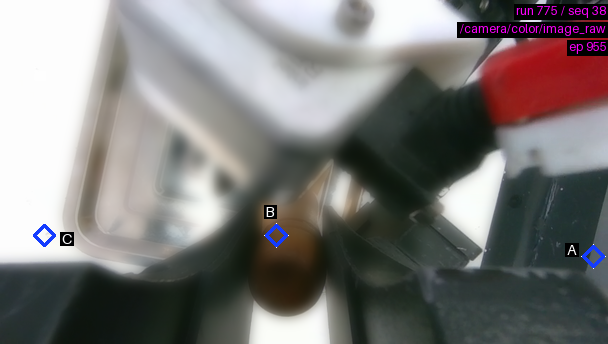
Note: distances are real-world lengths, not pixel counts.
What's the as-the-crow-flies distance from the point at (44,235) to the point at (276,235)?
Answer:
Best guess: 26.5 cm.
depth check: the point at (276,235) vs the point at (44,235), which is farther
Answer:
The point at (44,235) sits farther back.
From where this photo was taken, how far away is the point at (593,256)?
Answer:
35.4 cm.
